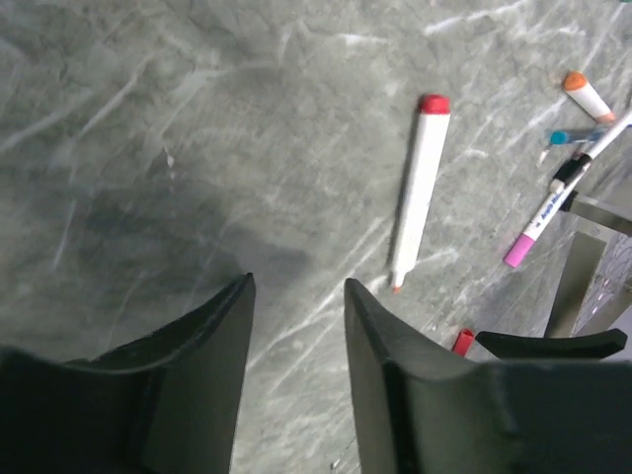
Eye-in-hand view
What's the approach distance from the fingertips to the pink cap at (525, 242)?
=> Along the gripper's pointing direction, the pink cap at (525, 242) lies ahead of the fingertips by 13.8cm.
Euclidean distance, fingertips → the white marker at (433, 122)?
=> The gap between the jaw tips and the white marker at (433, 122) is about 9.6cm.
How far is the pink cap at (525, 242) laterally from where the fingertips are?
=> For the fingers to line up with the pink cap at (525, 242), the hand should shift 19.3cm to the right.
